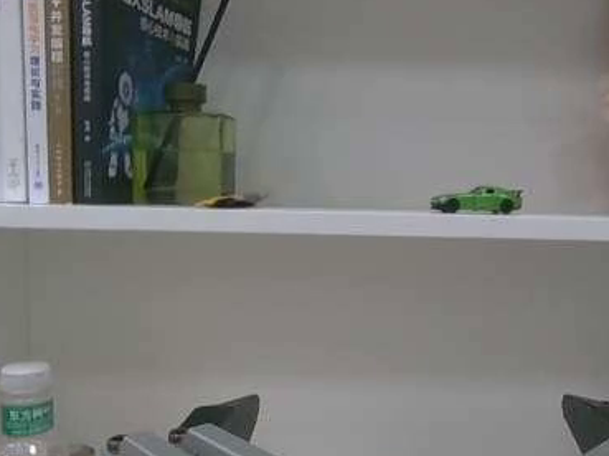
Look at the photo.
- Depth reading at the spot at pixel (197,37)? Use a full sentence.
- The spot at pixel (197,37) lies at roughly 75.9 cm from the camera.
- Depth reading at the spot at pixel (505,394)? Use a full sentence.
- The spot at pixel (505,394) lies at roughly 75.1 cm from the camera.
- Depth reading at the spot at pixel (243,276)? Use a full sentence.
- The spot at pixel (243,276) lies at roughly 77.1 cm from the camera.
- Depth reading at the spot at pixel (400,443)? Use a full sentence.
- The spot at pixel (400,443) lies at roughly 76.5 cm from the camera.
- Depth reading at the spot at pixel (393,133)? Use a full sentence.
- The spot at pixel (393,133) lies at roughly 74.8 cm from the camera.
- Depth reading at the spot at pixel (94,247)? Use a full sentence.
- The spot at pixel (94,247) lies at roughly 78.5 cm from the camera.
